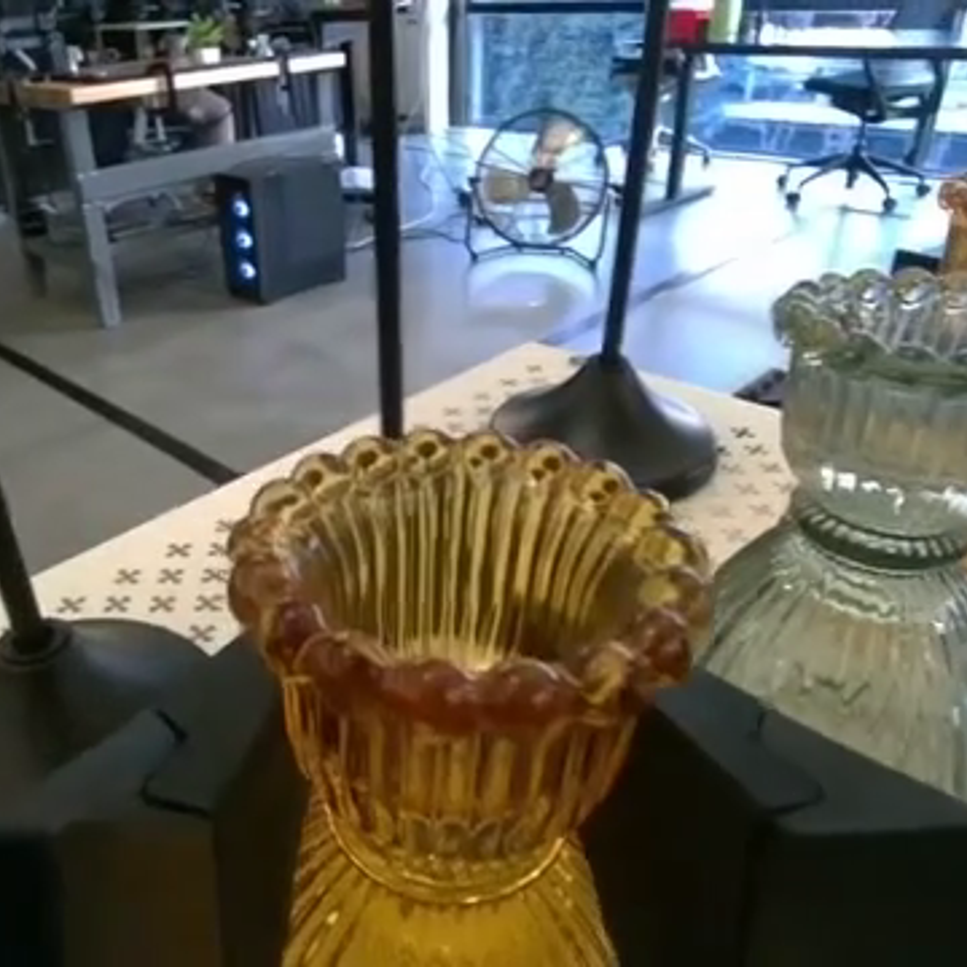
How much more must the gripper move forward for its fingers to be level with the thin black holder stem at pixel (x=41, y=694), in inches? Return JSON.
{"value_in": 1.6}
Q: lateral offset of the thin black holder stem at pixel (x=41, y=694) from the end effector's fingertips. (in inches) Return JSON. Use signs: + is right.
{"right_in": -2.7}
